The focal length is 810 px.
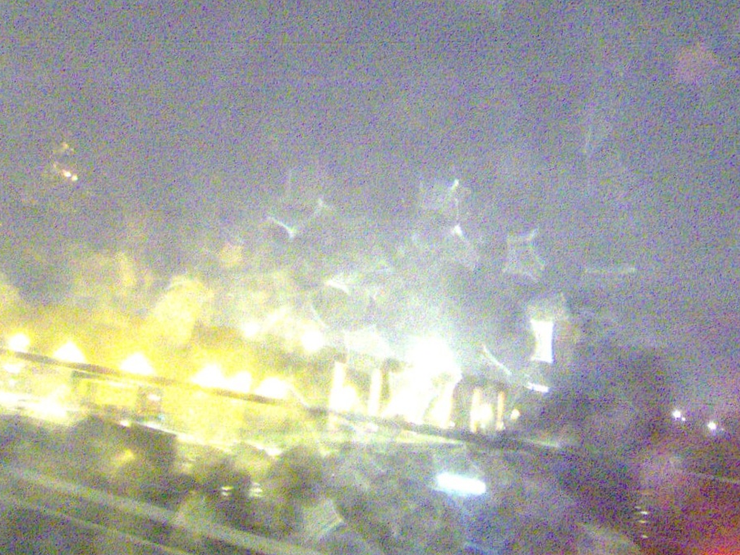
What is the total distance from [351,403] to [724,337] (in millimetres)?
2683

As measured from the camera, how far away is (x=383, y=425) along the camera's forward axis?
556 cm

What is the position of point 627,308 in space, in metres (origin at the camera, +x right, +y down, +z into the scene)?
(1.23, 0.15, 3.97)

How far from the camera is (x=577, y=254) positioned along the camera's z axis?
383 cm

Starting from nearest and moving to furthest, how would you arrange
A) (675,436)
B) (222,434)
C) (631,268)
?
(675,436) → (631,268) → (222,434)

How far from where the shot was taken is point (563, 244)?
3.95 meters

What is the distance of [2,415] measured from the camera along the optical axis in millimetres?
7274

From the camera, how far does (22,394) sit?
7210 mm

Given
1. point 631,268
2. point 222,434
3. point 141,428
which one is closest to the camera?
point 631,268

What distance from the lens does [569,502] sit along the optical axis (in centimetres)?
380

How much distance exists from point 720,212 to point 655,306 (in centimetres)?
48

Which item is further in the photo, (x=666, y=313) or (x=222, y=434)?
(x=222, y=434)

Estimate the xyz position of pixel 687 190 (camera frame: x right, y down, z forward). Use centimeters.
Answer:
(144, -37, 382)

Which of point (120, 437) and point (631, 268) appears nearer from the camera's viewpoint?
point (631, 268)

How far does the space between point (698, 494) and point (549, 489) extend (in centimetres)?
68

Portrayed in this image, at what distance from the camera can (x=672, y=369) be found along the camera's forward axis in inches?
147

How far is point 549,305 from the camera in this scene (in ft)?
13.3

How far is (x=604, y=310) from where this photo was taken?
13.0ft

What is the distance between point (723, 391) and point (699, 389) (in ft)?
0.47

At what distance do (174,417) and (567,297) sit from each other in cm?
370

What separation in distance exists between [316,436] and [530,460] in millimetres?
2192

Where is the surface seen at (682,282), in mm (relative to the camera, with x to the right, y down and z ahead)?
(1414, 30, 3783)
